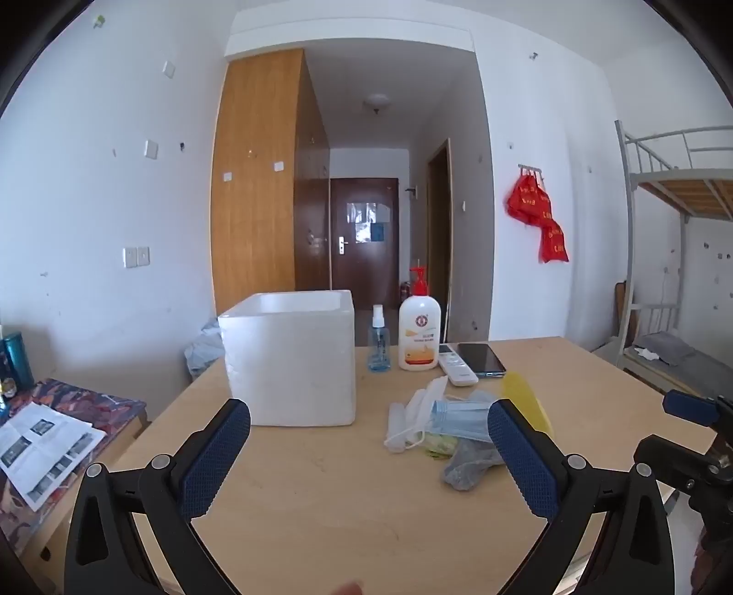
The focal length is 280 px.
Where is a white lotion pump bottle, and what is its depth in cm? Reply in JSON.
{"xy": [418, 343], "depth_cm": 52.6}
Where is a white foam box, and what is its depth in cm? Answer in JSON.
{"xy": [288, 346], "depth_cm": 33.4}
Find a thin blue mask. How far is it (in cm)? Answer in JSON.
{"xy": [451, 418], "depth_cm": 29.3}
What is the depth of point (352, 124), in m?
2.90
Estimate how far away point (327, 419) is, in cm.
36.5
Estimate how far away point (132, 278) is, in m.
0.90
